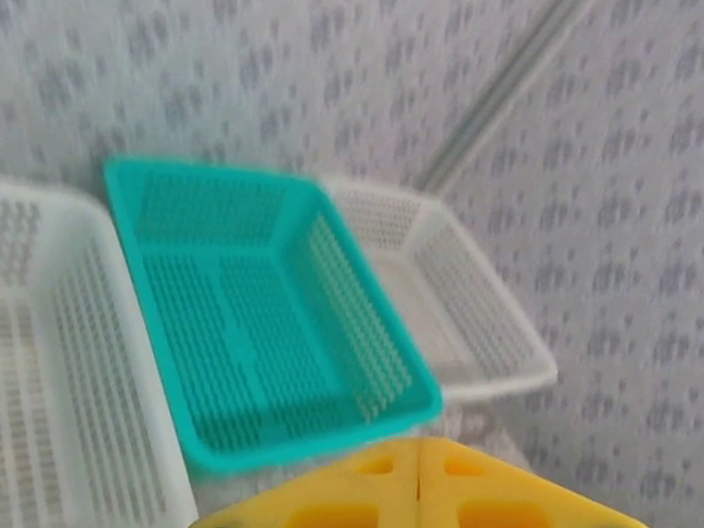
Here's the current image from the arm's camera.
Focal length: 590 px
Measured from the camera, point 90,435 is 471 mm away.
The actual distance between point 78,384 and point 276,298 is close to 264 mm.
Point 340,327 is at a depth of 680 mm.
Point 401,448 is at a depth of 86 mm.
The scene depth at point 276,298 is 719 mm.
Point 162,29 has a depth from the camera of 548 mm.
Point 171,183 is more remote from the camera than point 78,384 by 152 mm.
Straight-line distance, point 162,29 to point 90,435: 357 mm.
